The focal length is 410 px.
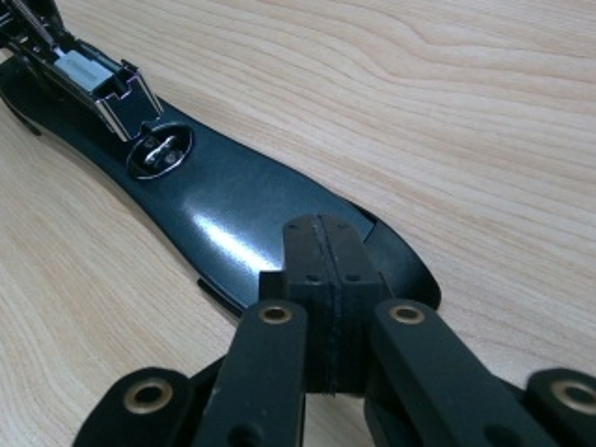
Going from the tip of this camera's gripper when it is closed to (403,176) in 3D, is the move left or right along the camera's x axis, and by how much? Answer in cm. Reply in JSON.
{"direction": "right", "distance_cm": 3.3}

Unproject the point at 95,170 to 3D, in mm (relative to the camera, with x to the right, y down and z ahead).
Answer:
(-89, -23, 173)

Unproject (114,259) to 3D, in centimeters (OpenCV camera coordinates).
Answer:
(-6.8, 1.3, 14.6)

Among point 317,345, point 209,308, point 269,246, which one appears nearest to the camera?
point 317,345

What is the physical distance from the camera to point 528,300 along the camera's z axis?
11.6cm

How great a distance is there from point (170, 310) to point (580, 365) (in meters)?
0.117

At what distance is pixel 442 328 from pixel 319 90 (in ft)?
0.438

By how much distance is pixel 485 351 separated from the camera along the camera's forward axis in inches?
4.35

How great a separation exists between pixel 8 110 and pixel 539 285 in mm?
255

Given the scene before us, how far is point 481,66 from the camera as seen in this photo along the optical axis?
167 mm

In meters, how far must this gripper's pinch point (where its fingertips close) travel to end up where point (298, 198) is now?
0.015

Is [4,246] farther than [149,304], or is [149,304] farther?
[4,246]

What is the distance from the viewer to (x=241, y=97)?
0.182 meters

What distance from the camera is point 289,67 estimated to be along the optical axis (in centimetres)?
18.7

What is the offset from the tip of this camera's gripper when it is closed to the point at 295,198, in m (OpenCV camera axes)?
(-0.005, -0.014, 0.005)

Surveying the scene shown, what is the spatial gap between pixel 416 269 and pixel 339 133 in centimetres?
8.0

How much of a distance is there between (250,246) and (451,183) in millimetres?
74

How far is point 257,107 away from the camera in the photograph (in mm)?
177

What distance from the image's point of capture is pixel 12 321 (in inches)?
5.50

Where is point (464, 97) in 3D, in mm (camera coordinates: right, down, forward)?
(64, -49, 159)

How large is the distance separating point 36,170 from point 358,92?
14.9 cm

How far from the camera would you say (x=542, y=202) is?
0.131 metres

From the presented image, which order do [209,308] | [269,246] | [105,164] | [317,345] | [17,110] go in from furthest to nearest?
[17,110]
[105,164]
[209,308]
[269,246]
[317,345]

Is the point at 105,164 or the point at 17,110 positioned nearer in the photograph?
the point at 105,164

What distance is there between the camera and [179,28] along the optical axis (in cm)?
22.2

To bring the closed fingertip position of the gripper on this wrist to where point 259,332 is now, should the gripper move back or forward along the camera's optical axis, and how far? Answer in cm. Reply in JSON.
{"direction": "back", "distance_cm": 4.9}

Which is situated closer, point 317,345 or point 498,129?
point 317,345
